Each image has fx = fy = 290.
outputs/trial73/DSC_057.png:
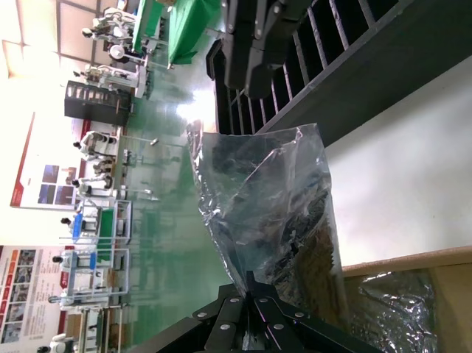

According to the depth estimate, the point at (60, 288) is 20.0 feet from the camera.
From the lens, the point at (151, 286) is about 14.7 feet away.
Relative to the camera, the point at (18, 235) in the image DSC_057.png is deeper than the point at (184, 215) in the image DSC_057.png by 8.4 feet.
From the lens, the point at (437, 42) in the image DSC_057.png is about 1.1 feet away.
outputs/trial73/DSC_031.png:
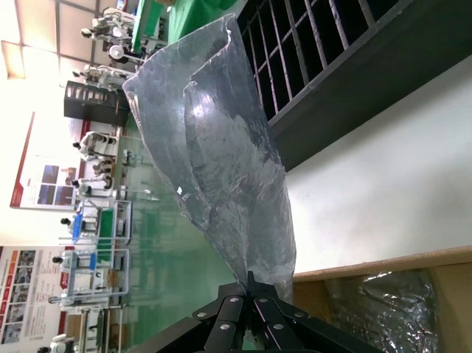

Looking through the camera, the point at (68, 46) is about 21.3 feet away.
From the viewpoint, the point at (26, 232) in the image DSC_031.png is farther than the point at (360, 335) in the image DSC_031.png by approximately 18.9 feet.
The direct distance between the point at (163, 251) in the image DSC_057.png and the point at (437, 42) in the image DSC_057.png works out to 13.8 feet.
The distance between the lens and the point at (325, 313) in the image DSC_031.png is 1.6 feet.
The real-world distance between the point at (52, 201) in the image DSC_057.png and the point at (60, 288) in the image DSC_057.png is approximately 6.3 feet.
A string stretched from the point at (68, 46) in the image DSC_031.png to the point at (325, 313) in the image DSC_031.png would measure 25.7 feet.
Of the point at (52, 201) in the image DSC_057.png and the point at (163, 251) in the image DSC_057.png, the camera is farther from the point at (52, 201) in the image DSC_057.png.
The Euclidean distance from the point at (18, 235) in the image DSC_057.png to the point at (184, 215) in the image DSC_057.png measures 15.8 feet.
